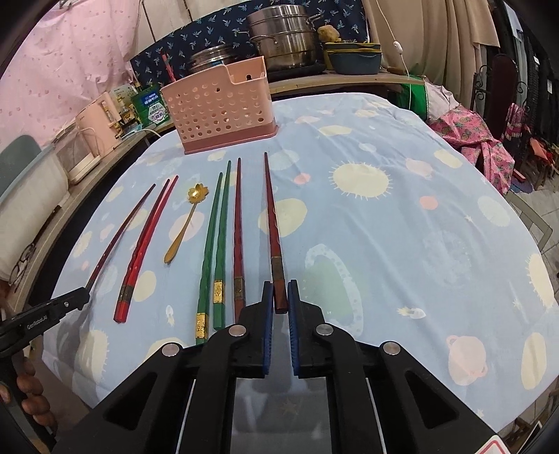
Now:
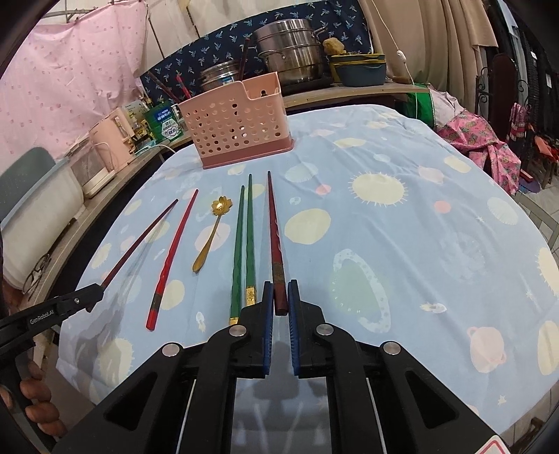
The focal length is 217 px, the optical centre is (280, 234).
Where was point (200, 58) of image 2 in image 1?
[191, 41]
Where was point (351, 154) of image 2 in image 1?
[335, 142]
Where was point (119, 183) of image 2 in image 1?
[103, 168]
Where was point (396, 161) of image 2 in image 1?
[383, 152]
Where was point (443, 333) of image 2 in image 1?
[420, 341]
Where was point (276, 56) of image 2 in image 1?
[268, 41]
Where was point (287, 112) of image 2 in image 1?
[274, 98]
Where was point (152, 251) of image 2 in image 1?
[127, 240]
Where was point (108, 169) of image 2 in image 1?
[94, 154]
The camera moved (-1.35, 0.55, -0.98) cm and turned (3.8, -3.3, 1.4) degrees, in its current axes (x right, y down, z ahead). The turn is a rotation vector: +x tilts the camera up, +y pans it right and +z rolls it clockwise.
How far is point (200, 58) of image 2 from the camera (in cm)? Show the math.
Same point in image 1: (191, 41)
Lens distortion: too large to triangulate
Estimated depth ≈ 90.6 cm
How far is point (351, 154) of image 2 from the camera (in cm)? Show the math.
Same point in image 1: (335, 142)
Lens distortion: too large to triangulate
Estimated depth ≈ 28.7 cm
